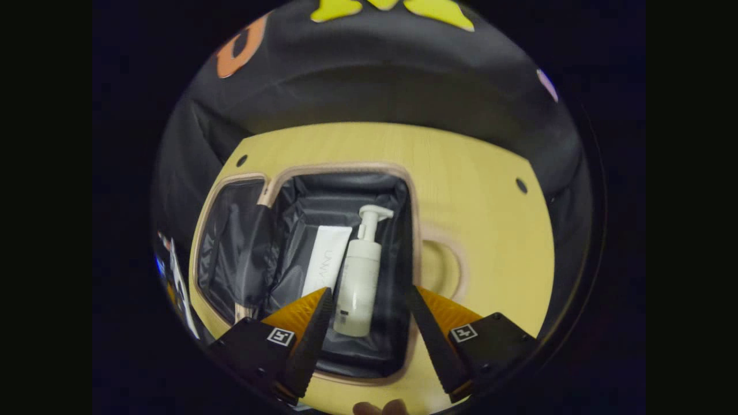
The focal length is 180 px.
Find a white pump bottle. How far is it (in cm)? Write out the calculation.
Pixel: (359, 276)
Edges: (342, 267), (378, 274)
Apparent span = √((378 − 342)² + (274 − 267)²) = 37 px
Physical span ≈ 4.4 cm
Depth = focal length × physical span ÷ apparent span = 180 × 4.4 ÷ 37 = 21.4 cm
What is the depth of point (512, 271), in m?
0.242
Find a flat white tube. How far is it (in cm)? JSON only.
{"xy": [327, 265], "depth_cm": 22.3}
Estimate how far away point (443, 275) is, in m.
0.260
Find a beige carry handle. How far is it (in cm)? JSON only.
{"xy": [441, 271], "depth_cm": 26.3}
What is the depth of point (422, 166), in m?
0.385
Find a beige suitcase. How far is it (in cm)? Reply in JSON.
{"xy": [343, 170], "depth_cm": 27.0}
